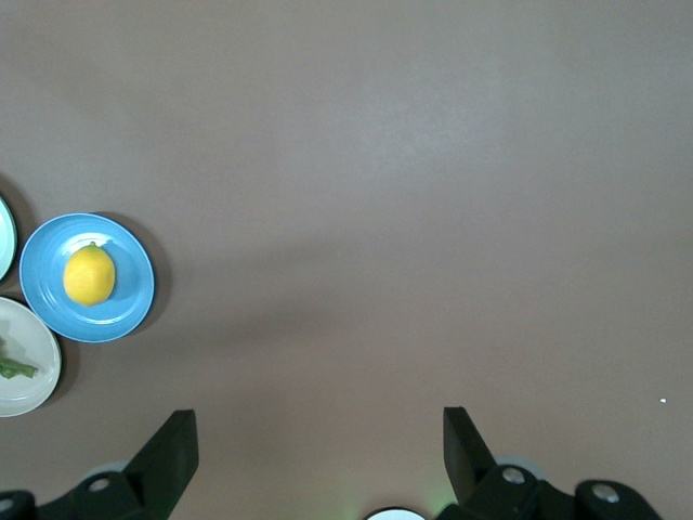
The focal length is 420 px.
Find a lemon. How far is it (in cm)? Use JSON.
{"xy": [89, 275], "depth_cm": 59.5}
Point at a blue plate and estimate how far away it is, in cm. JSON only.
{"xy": [130, 314], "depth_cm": 65.4}
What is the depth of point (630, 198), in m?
0.63
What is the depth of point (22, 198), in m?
0.64
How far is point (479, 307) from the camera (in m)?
0.66
